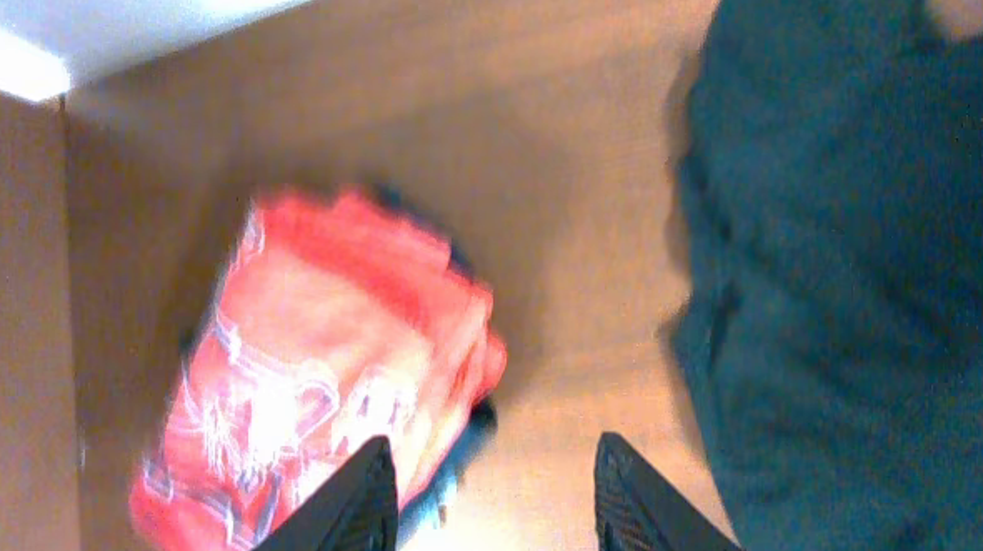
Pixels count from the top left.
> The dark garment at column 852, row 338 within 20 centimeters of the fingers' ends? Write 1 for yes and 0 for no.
0
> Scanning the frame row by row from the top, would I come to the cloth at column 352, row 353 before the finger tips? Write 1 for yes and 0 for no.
1.
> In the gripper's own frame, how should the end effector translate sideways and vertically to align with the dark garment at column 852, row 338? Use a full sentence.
The sideways and vertical offset from the gripper's axis to the dark garment at column 852, row 338 is 25.0 centimeters right and 13.9 centimeters down.
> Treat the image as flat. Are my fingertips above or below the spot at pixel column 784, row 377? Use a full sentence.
In the image, the fingertips are below the spot at pixel column 784, row 377.
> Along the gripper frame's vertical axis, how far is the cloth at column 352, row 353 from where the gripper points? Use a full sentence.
The TCP, moving up or down in the tool frame to center on the cloth at column 352, row 353, needs to go 12.2 centimeters down.
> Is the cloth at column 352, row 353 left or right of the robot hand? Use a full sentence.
In the photo, the cloth at column 352, row 353 is found to the left of the gripper.
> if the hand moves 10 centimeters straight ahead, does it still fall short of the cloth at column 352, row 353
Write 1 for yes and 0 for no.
1
